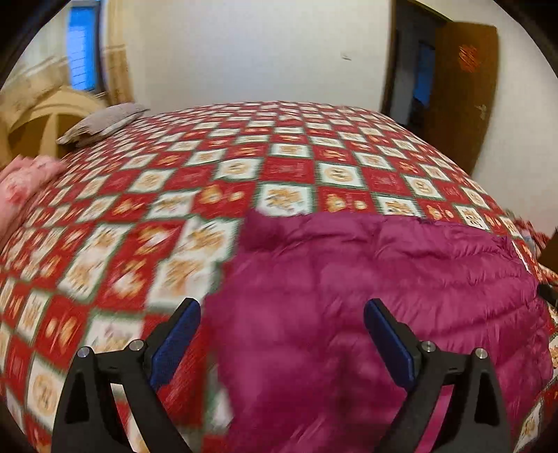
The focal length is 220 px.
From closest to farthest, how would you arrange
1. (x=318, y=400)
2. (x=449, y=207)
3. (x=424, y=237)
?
(x=318, y=400)
(x=424, y=237)
(x=449, y=207)

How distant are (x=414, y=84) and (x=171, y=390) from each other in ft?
14.473

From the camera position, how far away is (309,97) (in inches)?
62.85

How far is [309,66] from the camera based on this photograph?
1394 millimetres

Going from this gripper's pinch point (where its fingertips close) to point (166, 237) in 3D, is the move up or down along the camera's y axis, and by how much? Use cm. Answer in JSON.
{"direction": "up", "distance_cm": 4.1}

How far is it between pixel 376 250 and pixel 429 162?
1.573ft

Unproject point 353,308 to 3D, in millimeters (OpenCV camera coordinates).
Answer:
(59, 55, 166)

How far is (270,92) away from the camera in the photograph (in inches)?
60.35

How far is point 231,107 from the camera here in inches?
35.24

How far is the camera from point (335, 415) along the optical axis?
11.2 cm

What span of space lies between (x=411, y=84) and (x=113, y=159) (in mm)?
4213

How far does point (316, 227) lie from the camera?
0.229 meters

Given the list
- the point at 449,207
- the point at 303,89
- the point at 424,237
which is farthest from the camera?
the point at 303,89

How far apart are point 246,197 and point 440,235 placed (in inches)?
10.97

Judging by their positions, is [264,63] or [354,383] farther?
[264,63]

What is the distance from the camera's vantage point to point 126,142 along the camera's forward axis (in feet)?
1.920

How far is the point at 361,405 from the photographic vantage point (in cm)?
11.3

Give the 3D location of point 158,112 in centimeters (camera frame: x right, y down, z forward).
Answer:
(-110.3, -116.4, 145.0)

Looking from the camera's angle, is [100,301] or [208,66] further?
[208,66]

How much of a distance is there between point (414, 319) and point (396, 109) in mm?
4037

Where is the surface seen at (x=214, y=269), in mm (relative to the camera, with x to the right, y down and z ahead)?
(-70, 29, 218)

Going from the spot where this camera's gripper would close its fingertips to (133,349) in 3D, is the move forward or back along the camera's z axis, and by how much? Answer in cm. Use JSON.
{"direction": "back", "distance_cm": 6.8}

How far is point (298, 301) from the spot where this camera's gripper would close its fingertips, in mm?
45

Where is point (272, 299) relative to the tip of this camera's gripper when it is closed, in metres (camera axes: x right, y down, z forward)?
(-0.007, 0.012, 0.042)

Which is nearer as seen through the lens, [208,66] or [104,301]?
[104,301]

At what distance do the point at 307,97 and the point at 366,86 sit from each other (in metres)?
0.594

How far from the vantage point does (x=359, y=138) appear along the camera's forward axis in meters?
0.552
